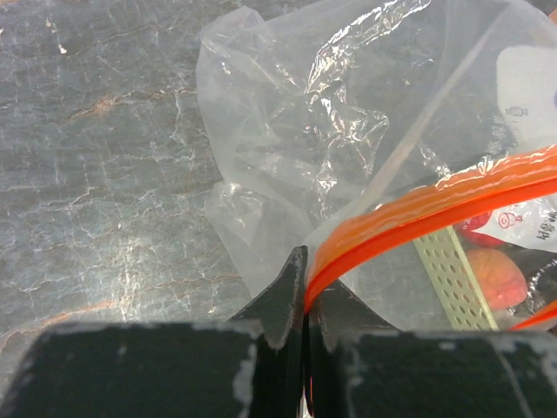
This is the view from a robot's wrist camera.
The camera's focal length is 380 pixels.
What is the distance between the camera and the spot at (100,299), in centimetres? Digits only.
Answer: 32.2
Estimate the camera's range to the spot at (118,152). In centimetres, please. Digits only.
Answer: 33.6
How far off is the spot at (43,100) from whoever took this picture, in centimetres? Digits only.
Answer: 32.9
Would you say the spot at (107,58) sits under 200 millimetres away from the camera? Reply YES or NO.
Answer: NO
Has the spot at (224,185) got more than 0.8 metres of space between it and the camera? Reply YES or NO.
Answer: NO
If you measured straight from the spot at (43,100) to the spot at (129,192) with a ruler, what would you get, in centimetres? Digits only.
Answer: 10.1
